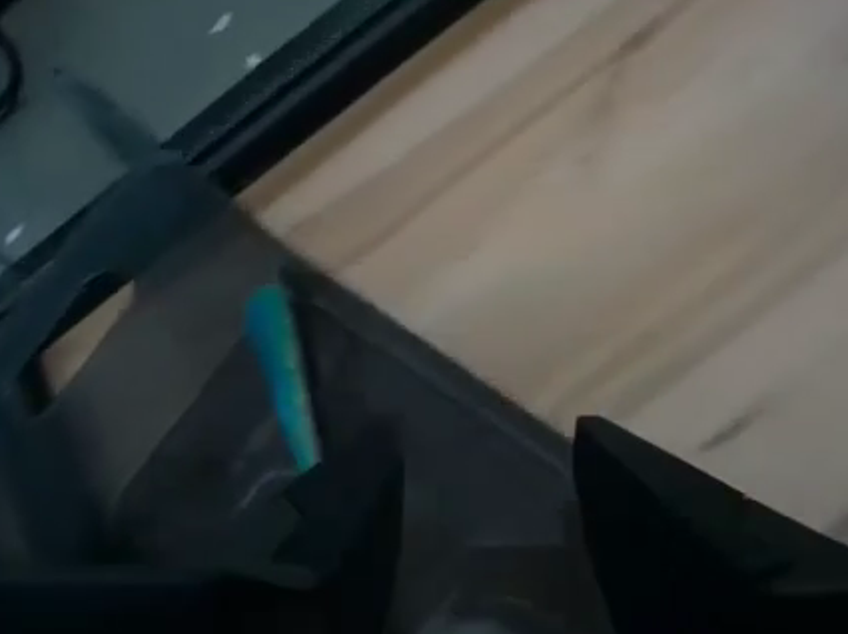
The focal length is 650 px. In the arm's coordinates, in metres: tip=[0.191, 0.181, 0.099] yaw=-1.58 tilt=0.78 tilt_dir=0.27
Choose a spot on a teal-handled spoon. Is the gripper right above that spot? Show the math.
Teal-handled spoon: at (280, 375)
Spot straight below the gripper: (567, 525)
Error right in the picture ≈ -0.104 m
Error up in the picture ≈ 0.059 m
Picture right, in the arm's axes = (cos(yaw), sin(yaw)) = (cos(-1.58), sin(-1.58)) = (-0.009, -1.000)
Picture up, in the arm's axes = (-sin(yaw), cos(yaw)) = (1.000, -0.009)
Move = error right × picture right + error up × picture up = -0.104 × (-0.009, -1.000) + 0.059 × (1.000, -0.009) = (0.060, 0.103) m
Goal = tip + move = (0.191, 0.181) + (0.060, 0.103) = (0.251, 0.284) m
Length of the move = √(0.060² + 0.103²) = 0.119 m
Lined up (within 0.02 m)? 0.119 ≥ 0.02, so no
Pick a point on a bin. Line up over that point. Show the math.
Bin: at (100, 401)
Spot straight below the gripper: (567, 525)
Error right in the picture ≈ -0.190 m
Error up in the picture ≈ 0.056 m
Picture right, in the arm's axes = (cos(yaw), sin(yaw)) = (cos(-1.58), sin(-1.58)) = (-0.009, -1.000)
Picture up, in the arm's axes = (-sin(yaw), cos(yaw)) = (1.000, -0.009)
Move = error right × picture right + error up × picture up = -0.190 × (-0.009, -1.000) + 0.056 × (1.000, -0.009) = (0.058, 0.189) m
Goal = tip + move = (0.191, 0.181) + (0.058, 0.189) = (0.249, 0.370) m
Length of the move = √(0.058² + 0.189²) = 0.198 m
Lined up before moving (within 0.02 m)? 0.198 ≥ 0.02, so no
